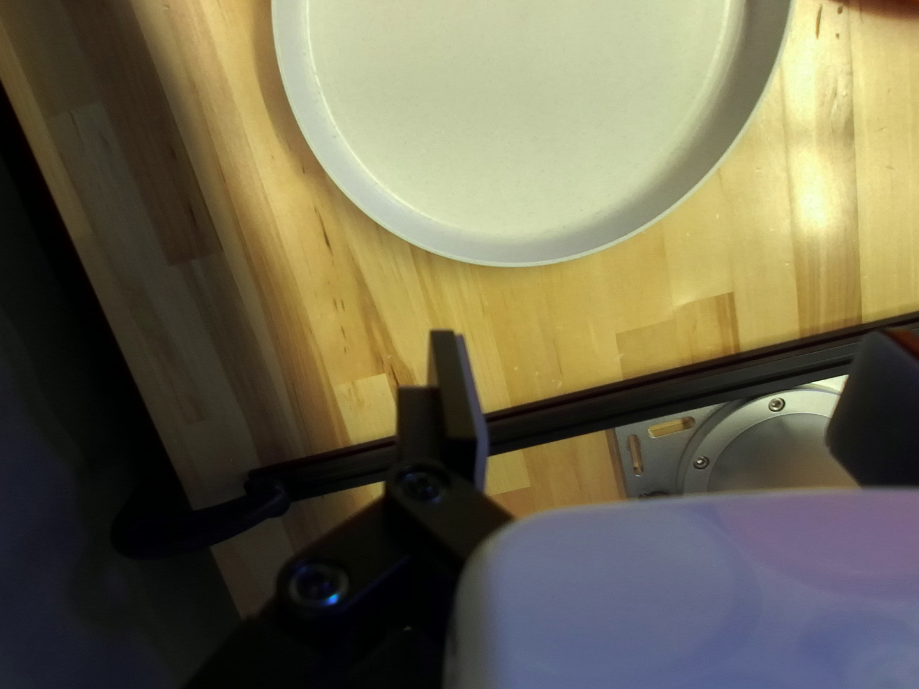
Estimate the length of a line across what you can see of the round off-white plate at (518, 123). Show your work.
True size: about 22.4 cm
Edges: (303, 133), (740, 133)
Size in pixels = 740 - 303 = 437 px
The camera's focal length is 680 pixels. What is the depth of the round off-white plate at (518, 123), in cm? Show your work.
Distance = focal length * true size / size in pixels = 680 * 22.4 / 437 = 34.9 cm
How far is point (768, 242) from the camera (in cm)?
38.3
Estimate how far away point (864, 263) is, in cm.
38.5
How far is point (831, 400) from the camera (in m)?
0.40
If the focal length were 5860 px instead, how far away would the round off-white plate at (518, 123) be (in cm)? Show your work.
Distance = focal length * true size / size in pixels = 5860 * 22.4 / 437 = 300.4 cm
